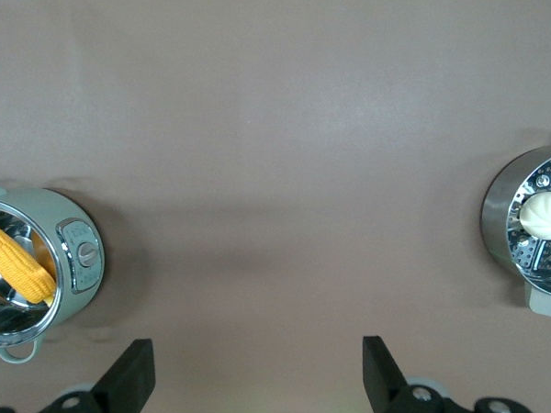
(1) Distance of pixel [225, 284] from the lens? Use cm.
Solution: 65.5 centimeters
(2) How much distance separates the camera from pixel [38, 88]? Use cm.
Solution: 62.7 centimeters
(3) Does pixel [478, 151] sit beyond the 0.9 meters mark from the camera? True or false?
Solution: false
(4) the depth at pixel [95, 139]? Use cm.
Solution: 63.3 centimeters
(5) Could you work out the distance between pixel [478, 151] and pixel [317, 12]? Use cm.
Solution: 35.0 centimeters
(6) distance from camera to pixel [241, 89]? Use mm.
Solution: 599 millimeters
